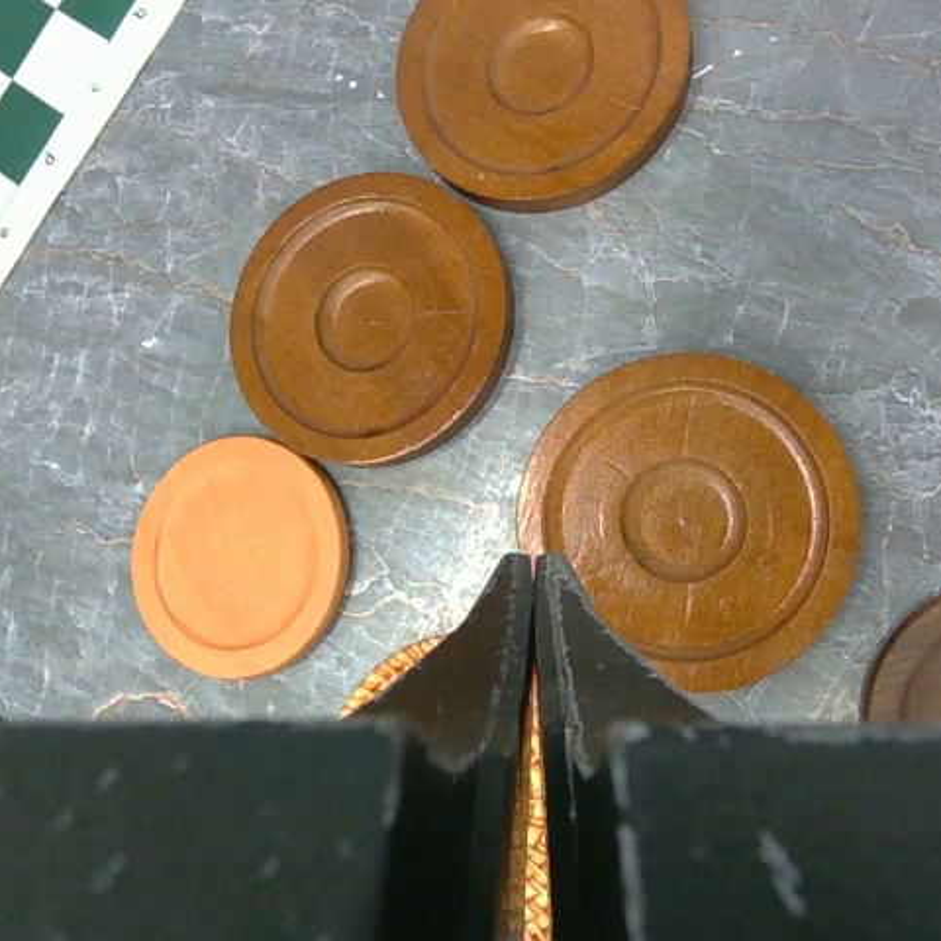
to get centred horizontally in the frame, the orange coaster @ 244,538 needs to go right.
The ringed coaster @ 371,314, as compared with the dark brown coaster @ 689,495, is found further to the left in the image.
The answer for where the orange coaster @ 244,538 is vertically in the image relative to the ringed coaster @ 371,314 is down.
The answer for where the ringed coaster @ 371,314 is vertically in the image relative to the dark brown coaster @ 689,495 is up.
